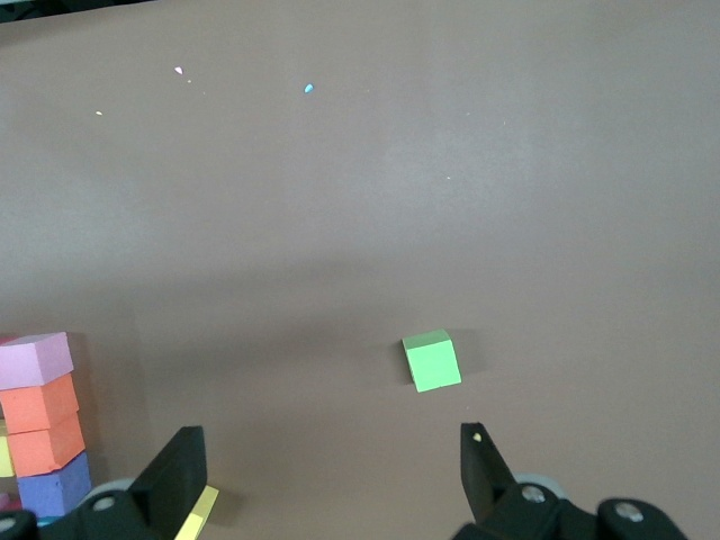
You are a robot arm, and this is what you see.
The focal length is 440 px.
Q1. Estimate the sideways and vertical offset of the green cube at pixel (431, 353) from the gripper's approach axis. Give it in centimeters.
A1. 10 to the right, then 9 down

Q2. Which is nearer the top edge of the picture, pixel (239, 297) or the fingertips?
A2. pixel (239, 297)

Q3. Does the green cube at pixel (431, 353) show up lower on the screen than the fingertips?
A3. no

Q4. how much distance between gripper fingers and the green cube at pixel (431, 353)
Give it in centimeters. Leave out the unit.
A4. 41

